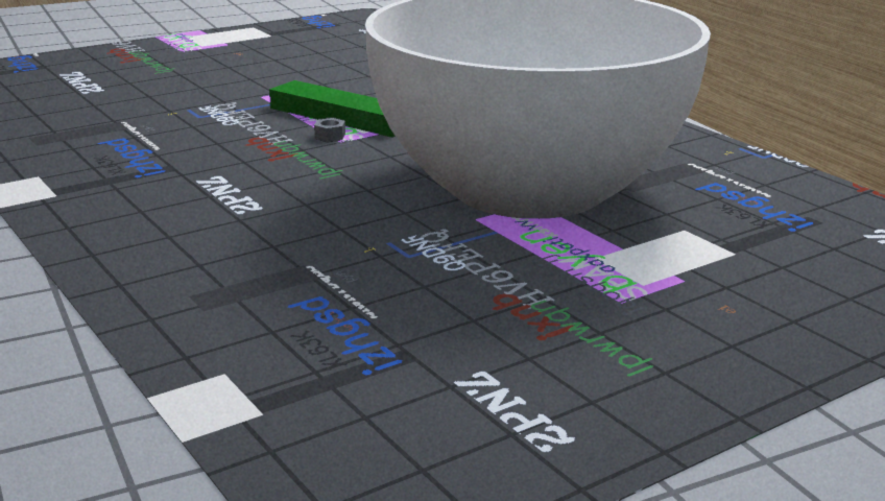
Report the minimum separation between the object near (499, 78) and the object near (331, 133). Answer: roughly 5.9cm
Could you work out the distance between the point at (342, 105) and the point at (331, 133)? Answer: roughly 2.9cm
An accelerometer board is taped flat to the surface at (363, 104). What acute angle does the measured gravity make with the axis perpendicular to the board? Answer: roughly 1°
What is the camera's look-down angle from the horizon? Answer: roughly 25°
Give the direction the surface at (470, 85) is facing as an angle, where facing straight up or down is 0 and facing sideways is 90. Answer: roughly 88°
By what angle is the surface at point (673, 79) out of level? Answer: roughly 88°
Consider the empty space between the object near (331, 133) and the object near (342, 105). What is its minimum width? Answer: roughly 1.2cm
